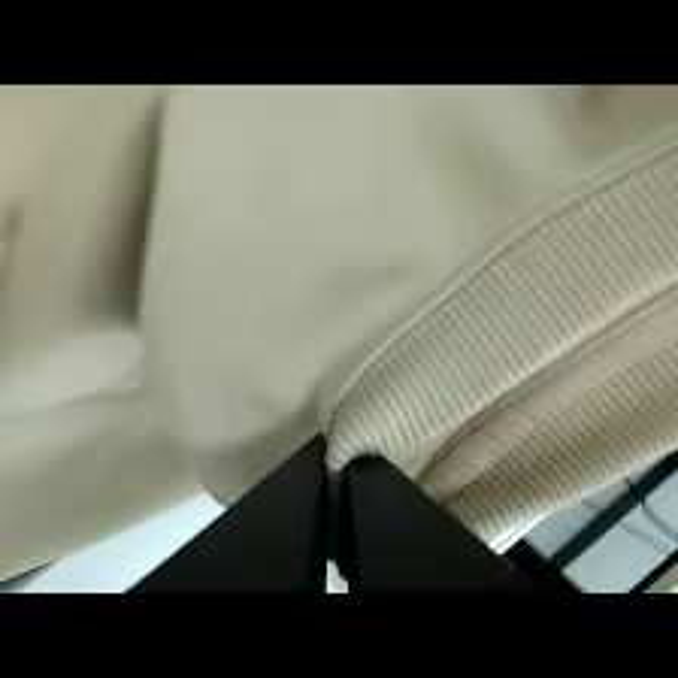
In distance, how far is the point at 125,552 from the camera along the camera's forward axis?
34.1 centimetres

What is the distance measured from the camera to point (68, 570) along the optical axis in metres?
0.329

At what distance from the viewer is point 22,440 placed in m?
0.276

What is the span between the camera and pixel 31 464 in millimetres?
288

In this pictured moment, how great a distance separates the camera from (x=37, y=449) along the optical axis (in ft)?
0.928

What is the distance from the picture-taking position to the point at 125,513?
324 mm

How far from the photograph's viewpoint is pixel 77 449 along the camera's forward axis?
0.293 m

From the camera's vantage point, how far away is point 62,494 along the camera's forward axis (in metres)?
0.303

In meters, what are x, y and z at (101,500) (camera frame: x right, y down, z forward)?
(-0.093, 0.065, 0.314)

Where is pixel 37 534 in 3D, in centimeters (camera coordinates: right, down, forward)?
(-11.8, 7.8, 30.7)

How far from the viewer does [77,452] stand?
294 mm

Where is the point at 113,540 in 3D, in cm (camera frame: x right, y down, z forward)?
(-9.3, 8.7, 33.3)
